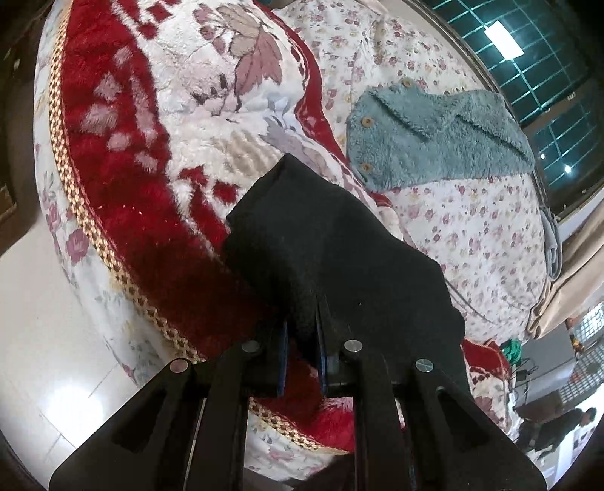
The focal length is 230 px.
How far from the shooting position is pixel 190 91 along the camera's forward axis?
164mm

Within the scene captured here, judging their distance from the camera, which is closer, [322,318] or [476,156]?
[322,318]

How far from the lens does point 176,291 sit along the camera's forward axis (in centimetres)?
11.5

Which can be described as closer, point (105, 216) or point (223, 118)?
point (105, 216)

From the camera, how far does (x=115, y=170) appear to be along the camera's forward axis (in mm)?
107

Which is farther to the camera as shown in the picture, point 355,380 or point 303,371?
point 303,371

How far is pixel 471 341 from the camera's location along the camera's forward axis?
62.8 cm

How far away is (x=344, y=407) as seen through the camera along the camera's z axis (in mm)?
129

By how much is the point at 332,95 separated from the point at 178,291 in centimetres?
55.1

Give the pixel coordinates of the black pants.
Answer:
(332,241)

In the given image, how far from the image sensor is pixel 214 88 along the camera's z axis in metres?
0.188

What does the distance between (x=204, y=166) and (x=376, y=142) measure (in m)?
0.451

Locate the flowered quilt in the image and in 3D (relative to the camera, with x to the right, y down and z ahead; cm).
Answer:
(471, 226), at (51.3, -6.1, 55.2)

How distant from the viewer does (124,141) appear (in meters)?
0.114

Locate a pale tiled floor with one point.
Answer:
(41,324)

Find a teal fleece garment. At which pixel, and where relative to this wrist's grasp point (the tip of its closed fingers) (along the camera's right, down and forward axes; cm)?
(433,139), offset (35.0, -31.3, 35.3)

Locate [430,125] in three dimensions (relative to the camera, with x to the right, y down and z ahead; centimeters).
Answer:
(32.8, -30.3, 45.3)

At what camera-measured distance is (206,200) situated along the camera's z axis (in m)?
0.143

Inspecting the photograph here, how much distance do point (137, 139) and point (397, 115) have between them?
54.7cm

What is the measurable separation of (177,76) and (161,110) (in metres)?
0.036

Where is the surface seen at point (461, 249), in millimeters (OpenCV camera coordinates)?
(471, 6, 557)
